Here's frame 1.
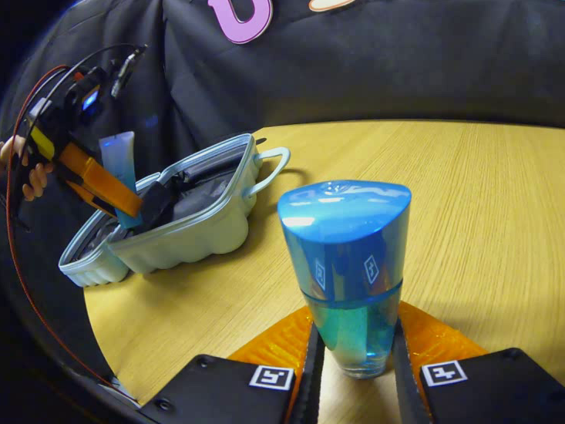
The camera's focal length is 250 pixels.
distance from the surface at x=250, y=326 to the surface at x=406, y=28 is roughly 0.585 m
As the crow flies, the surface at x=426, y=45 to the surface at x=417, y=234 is 0.417 m.
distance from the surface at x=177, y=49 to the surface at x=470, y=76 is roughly 1.019 m
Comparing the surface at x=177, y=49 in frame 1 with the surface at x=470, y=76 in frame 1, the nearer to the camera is the surface at x=470, y=76 in frame 1.
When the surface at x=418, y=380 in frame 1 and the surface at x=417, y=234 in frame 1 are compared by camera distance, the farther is the surface at x=417, y=234 in frame 1.
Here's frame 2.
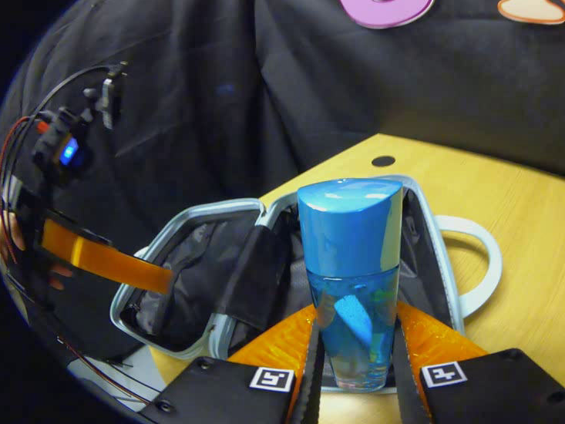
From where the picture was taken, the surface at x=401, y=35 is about 0.317 m away.
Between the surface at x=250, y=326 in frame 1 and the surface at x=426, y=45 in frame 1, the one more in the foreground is the surface at x=250, y=326 in frame 1.
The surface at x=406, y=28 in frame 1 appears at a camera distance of 0.301 m.
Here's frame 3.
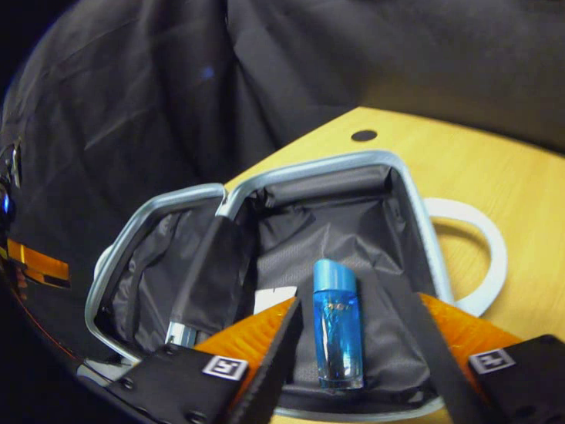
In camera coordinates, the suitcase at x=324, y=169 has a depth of 0.295 m.
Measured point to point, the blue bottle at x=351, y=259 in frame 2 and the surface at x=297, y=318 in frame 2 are 0.066 m apart.
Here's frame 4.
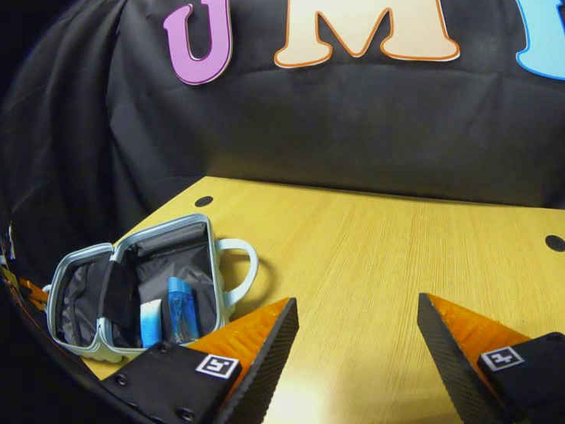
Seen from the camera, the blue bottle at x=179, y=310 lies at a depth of 0.343 m.
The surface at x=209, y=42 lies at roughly 0.430 m from the camera.
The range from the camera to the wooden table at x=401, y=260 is 0.363 m.
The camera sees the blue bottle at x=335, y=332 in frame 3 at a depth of 0.168 m.
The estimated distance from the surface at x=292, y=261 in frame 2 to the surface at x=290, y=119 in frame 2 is 0.597 m.
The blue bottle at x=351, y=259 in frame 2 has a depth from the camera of 0.077 m.
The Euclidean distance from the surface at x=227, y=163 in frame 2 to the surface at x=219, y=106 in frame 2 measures 0.212 m.
